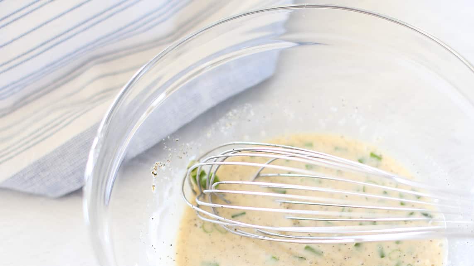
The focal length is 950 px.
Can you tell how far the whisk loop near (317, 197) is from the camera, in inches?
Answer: 17.8 inches
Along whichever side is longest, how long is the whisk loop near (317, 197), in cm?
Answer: 14.1 centimetres
